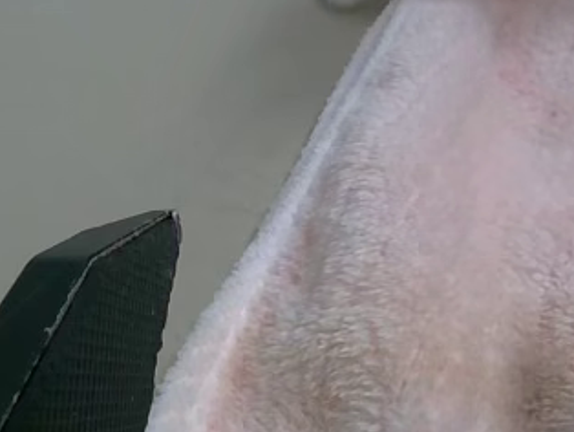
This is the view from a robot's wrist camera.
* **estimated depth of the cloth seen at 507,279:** 13.5 centimeters.
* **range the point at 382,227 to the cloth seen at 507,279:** 2.6 centimeters.
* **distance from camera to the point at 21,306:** 7.2 centimeters.
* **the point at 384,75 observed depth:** 18.1 centimeters.
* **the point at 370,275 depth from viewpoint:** 12.6 centimeters.
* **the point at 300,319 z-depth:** 12.5 centimeters.
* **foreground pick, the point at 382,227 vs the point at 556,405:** The point at 556,405.
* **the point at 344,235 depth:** 13.4 centimeters.
